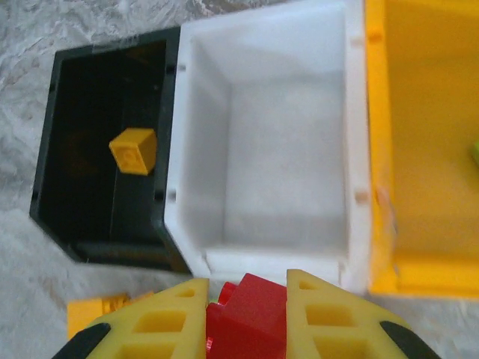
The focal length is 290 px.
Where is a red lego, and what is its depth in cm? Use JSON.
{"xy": [247, 323], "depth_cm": 7.6}
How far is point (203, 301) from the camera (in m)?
0.07
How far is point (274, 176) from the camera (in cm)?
24.5
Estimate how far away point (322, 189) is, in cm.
23.0
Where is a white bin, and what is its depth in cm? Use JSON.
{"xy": [268, 185], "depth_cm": 24.5}
